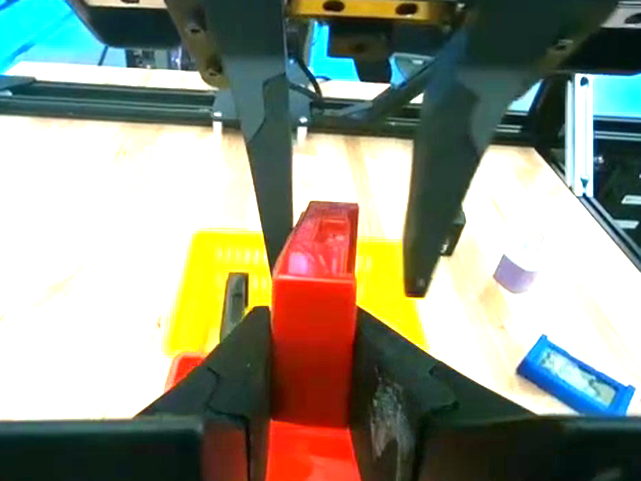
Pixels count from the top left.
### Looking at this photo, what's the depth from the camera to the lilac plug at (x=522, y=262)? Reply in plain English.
I'd estimate 36.3 cm.

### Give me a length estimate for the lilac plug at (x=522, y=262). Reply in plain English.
Around 5.4 cm long.

